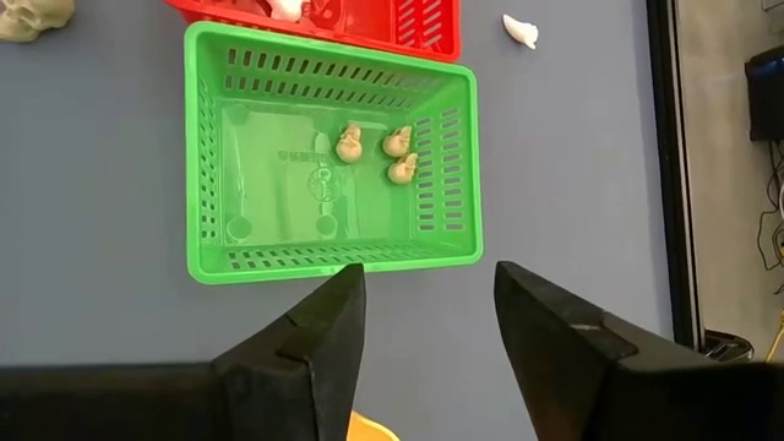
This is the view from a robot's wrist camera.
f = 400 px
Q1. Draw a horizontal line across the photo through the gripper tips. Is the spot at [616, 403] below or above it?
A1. Below.

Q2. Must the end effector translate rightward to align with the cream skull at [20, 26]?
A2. No.

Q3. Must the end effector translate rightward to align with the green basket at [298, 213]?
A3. No.

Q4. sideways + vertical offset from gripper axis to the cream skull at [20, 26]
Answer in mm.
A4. Left: 178mm, up: 76mm.

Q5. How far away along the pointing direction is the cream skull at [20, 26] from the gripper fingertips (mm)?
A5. Approx. 104mm.

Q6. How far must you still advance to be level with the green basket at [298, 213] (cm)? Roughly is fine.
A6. Approx. 13cm.

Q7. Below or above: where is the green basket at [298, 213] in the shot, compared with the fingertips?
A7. Above.

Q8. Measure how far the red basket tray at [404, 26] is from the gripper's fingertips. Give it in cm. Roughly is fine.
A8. Approx. 21cm.

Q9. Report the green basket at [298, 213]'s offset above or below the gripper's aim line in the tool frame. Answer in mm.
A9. Down: 24mm.

